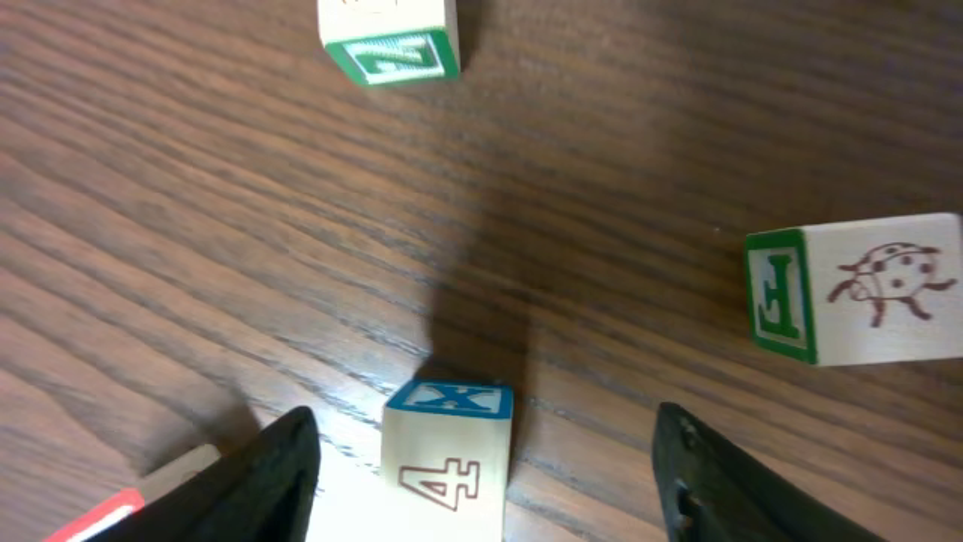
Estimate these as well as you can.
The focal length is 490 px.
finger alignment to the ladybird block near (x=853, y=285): right 79 mm / up 26 mm
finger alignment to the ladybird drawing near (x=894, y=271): right 86 mm / up 29 mm
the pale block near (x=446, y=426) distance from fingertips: 16 mm
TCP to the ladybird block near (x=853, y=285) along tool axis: 19 mm
